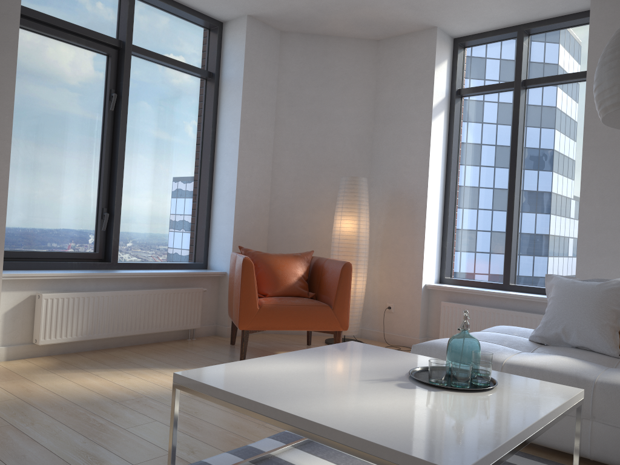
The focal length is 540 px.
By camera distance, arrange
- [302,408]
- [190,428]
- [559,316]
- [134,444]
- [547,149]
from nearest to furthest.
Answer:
[302,408]
[134,444]
[190,428]
[559,316]
[547,149]

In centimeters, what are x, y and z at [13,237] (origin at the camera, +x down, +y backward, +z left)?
(3, -396, 219)

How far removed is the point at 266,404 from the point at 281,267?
109 inches

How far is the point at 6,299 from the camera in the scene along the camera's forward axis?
3.64 metres

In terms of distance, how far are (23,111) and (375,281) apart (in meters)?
3.36

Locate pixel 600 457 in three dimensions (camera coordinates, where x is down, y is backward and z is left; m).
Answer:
(0.98, -2.34, -1.26)

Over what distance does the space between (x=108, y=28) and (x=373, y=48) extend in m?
2.51

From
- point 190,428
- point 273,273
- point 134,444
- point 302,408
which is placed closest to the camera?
point 302,408

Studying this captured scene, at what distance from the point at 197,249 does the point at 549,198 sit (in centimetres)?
326

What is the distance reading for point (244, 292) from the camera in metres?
3.93

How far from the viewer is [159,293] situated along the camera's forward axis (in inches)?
175

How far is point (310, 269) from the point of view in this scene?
4.76 meters

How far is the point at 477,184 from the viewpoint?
203 inches

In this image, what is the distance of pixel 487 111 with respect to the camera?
5.12 metres

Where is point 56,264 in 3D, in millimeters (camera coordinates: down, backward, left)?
(246, -4082, 1926)

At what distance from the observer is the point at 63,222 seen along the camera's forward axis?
423cm

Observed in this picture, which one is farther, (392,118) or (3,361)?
(392,118)

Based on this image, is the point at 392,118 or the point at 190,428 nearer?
the point at 190,428

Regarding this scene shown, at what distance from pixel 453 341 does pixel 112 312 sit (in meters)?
2.91

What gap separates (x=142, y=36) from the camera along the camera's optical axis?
15.4ft

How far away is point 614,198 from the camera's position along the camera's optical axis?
398 centimetres

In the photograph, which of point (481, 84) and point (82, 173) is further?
point (481, 84)

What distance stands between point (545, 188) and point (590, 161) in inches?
26.3
